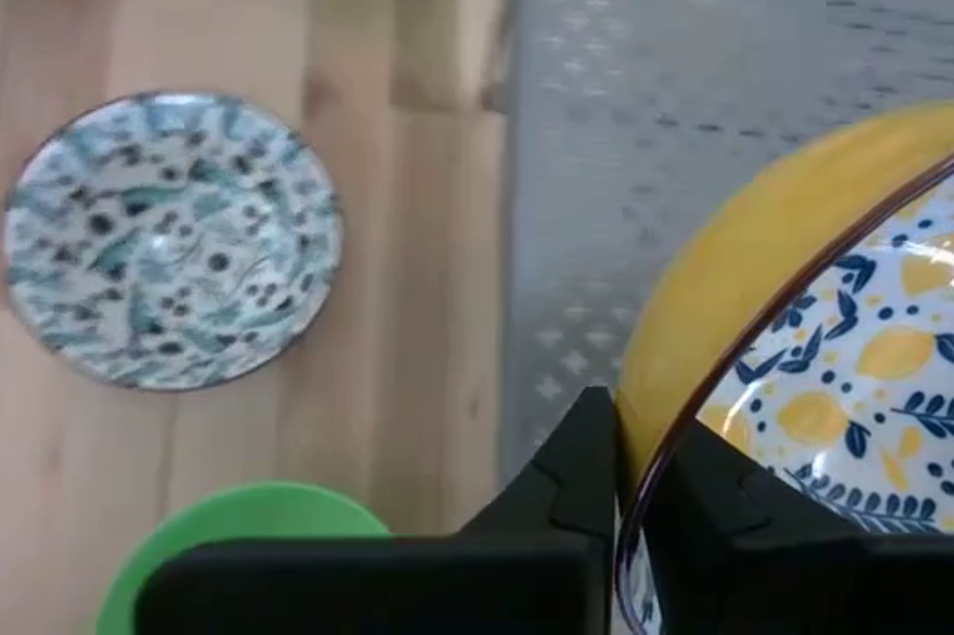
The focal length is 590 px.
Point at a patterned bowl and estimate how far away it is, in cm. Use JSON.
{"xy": [172, 218], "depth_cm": 26.9}
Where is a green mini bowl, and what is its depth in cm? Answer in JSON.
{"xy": [269, 508], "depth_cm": 24.2}
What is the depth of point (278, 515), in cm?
24.6
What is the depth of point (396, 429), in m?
0.294
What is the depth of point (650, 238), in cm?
19.1
